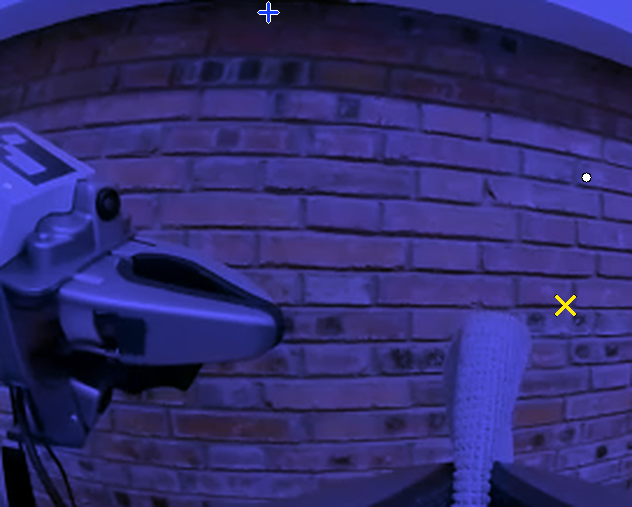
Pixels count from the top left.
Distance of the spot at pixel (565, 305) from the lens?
52.4 cm
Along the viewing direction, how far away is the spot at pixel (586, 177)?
52.4 cm
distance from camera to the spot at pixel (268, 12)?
61.7 cm
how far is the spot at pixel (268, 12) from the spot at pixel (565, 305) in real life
76.8 cm
